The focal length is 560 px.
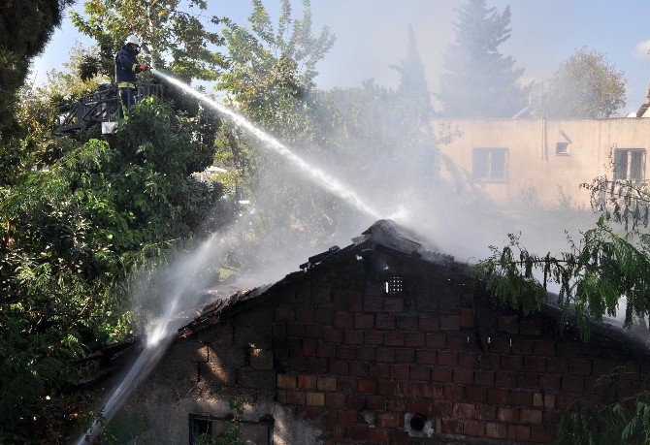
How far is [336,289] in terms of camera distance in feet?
15.9

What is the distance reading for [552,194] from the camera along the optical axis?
989 inches

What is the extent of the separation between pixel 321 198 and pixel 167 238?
9.51 metres

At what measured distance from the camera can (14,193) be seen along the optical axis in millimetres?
8398

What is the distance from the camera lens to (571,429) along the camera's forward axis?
4262 millimetres

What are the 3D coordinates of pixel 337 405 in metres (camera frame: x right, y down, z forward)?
(0.10, 1.57, 4.83)

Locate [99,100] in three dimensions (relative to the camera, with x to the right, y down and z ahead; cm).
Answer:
(-500, -271, 1251)

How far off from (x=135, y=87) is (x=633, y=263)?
11118mm

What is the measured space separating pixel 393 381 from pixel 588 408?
1.49 metres

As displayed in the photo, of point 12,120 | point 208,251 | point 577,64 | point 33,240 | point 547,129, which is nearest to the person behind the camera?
point 12,120

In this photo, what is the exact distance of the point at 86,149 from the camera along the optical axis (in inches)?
407

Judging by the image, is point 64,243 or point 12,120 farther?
point 64,243

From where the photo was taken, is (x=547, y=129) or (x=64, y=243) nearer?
(x=64, y=243)

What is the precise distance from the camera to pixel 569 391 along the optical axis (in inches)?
175

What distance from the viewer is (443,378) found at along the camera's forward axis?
464cm

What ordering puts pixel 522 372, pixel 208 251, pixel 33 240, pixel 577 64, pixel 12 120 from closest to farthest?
pixel 522 372
pixel 12 120
pixel 33 240
pixel 208 251
pixel 577 64

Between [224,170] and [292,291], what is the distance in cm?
2144

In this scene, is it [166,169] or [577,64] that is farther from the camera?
[577,64]

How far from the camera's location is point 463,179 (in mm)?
25750

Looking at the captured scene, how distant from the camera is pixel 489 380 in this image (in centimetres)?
457

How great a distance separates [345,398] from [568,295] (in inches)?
80.3

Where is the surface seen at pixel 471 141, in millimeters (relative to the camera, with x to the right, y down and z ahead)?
(6611, -3665, 25391)

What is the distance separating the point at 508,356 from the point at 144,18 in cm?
1818
